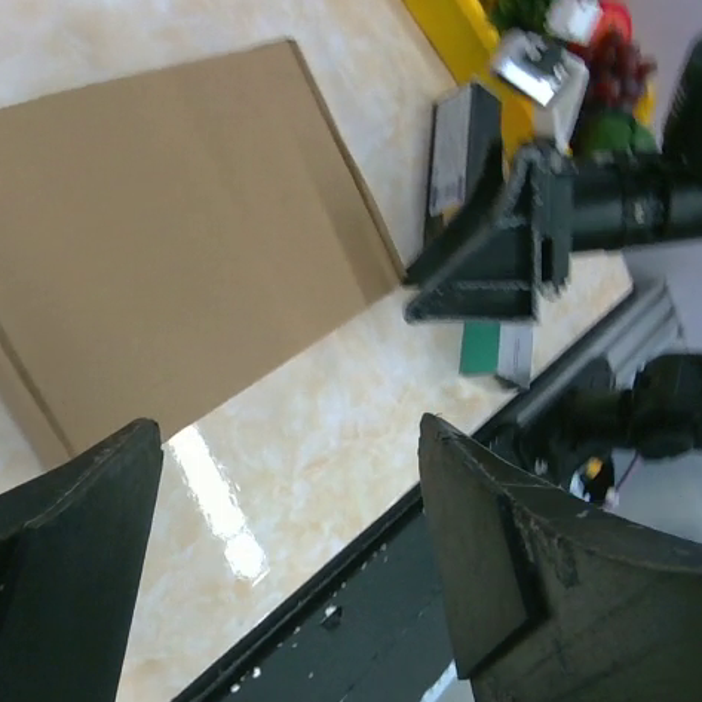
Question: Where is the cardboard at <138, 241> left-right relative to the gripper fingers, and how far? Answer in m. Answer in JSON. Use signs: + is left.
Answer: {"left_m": 0.082}

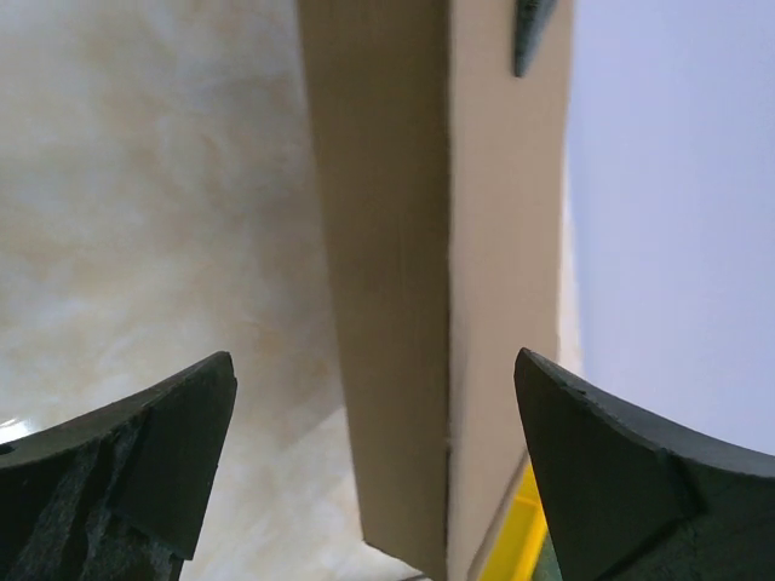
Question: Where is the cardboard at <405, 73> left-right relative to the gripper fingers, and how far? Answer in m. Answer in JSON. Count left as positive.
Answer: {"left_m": -0.009}

